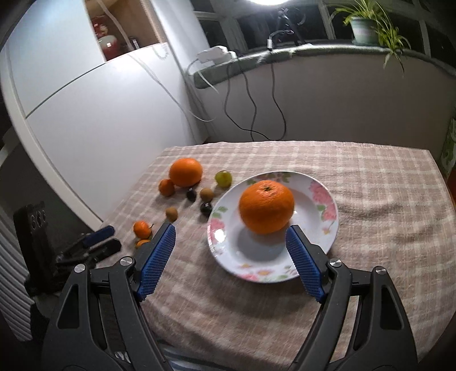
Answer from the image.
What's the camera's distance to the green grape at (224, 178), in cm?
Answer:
33.6 cm
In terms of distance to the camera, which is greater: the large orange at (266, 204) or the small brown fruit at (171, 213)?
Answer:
The small brown fruit
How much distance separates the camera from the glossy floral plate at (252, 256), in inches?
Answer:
8.4 in
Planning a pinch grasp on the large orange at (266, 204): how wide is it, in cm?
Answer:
7.3 cm
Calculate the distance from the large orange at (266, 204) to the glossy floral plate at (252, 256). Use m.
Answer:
0.073 m
